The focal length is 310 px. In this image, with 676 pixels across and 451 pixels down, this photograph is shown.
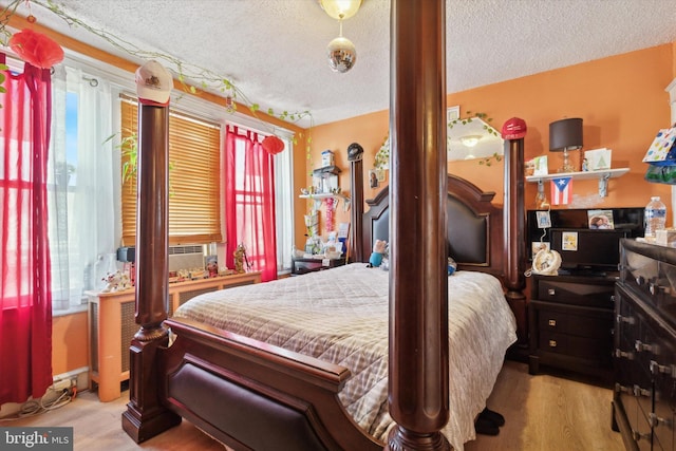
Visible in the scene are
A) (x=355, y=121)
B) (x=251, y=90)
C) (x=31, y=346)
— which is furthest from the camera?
(x=355, y=121)

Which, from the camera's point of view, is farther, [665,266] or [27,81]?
[27,81]

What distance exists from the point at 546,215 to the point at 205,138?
3.42m

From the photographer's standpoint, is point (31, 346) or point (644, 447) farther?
point (31, 346)

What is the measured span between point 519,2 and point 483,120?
1.31 metres

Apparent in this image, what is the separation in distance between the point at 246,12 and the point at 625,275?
276 centimetres

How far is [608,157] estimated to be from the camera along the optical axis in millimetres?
2465

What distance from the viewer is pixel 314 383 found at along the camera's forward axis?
1074mm

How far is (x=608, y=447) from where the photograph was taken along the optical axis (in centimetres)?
164

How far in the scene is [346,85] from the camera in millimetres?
3125

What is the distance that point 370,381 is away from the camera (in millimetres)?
1067

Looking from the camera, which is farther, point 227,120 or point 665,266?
point 227,120

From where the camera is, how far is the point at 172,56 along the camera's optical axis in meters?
2.57

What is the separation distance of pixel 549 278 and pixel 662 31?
1972 millimetres

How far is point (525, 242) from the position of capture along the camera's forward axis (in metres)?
2.70

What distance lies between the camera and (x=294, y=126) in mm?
4352

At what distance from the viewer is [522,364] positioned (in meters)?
2.66

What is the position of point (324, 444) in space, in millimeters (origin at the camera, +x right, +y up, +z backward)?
(-45, -745, -1054)

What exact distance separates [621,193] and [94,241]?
427 centimetres

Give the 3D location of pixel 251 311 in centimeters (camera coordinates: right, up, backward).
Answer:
(-44, -43, -157)

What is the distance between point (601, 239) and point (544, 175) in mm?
661

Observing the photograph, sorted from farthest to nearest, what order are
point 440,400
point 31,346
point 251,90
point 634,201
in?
point 251,90 → point 634,201 → point 31,346 → point 440,400

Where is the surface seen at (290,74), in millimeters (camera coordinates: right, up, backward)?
(-441, 1417, -2900)
